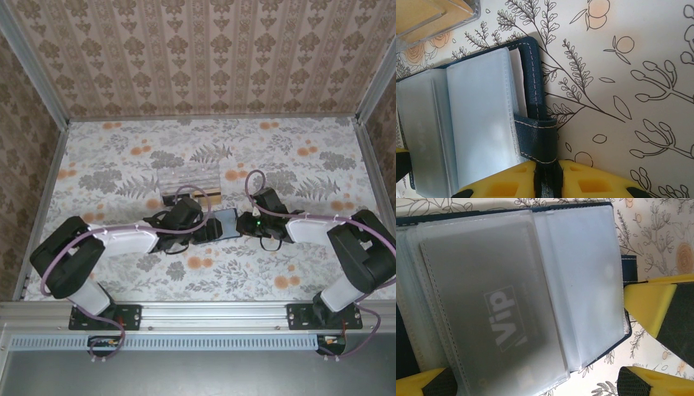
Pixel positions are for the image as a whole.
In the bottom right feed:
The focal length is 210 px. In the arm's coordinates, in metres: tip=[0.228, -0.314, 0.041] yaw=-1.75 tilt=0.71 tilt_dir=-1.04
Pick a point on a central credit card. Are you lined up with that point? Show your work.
Central credit card: at (497, 332)
Where the gripper would land if lowered straight down: (519, 368)
Error right in the image ≈ -0.012 m
Error up in the image ≈ 0.020 m
Image right, in the arm's axes = (cos(yaw), sin(yaw)) = (cos(-1.75), sin(-1.75)) = (-0.178, -0.984)
Image up, in the arm's axes = (-sin(yaw), cos(yaw)) = (0.984, -0.178)
Move = error right × image right + error up × image up = -0.012 × (-0.178, -0.984) + 0.020 × (0.984, -0.178) = (0.022, 0.008) m
New position = tip + move = (0.228, -0.314) + (0.022, 0.008) = (0.250, -0.306) m
Distance to move = √(0.022² + 0.008²) = 0.023 m
Lined up (within 0.02 m)? 0.023 ≥ 0.02, so no
